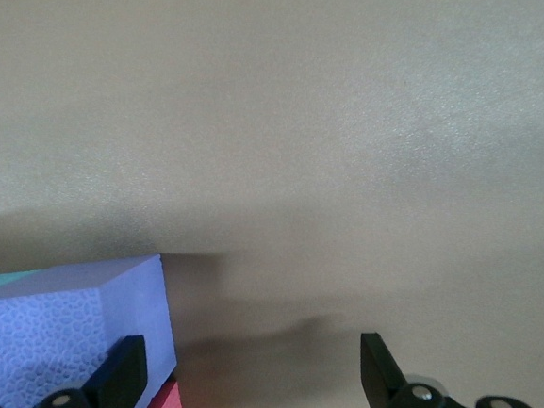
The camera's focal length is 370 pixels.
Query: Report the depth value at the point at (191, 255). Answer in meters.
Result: Estimated at 0.187 meters.
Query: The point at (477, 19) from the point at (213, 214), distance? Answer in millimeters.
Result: I'd say 155 millimeters.
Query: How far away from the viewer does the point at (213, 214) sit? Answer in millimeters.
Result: The camera is 184 millimeters from the point at (213, 214).
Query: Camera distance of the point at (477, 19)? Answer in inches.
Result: Its depth is about 6.6 inches.
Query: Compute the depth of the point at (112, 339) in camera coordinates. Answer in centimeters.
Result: It's roughly 13.6 centimeters from the lens.
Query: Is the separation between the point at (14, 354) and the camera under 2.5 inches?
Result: nope
